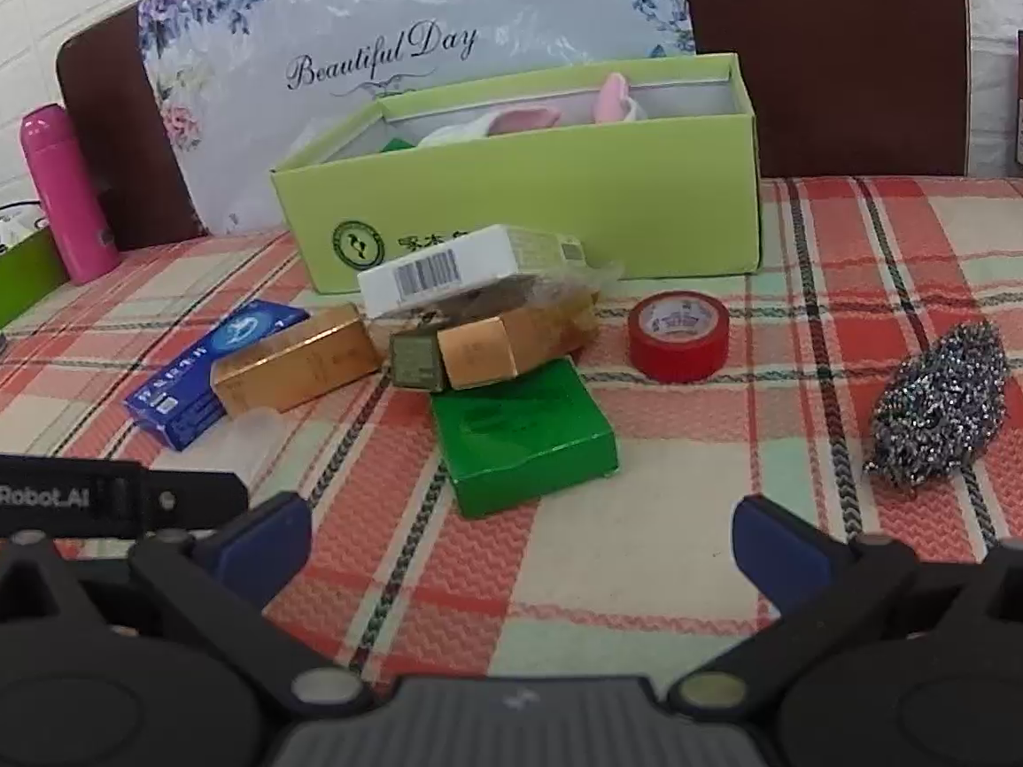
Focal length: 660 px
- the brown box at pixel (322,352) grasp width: 37 millimeters
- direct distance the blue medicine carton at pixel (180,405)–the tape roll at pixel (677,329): 247 millimeters
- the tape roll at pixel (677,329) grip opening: 44 millimeters
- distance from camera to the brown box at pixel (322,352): 311 millimeters
